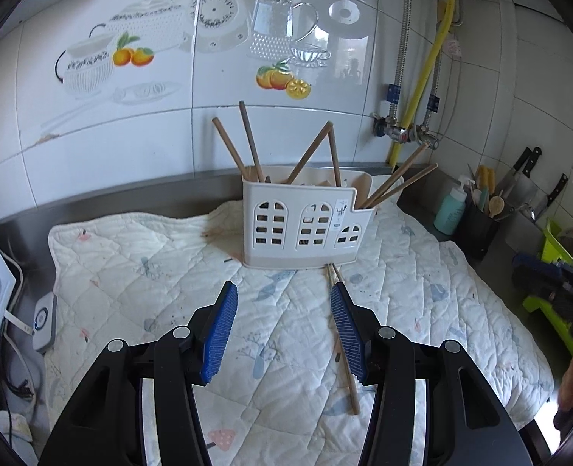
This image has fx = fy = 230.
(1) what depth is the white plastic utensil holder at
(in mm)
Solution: 318 mm
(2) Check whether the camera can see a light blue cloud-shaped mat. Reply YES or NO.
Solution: NO
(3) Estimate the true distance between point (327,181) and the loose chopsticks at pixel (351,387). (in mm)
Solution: 285 mm
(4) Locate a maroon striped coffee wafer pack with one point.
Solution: not in view
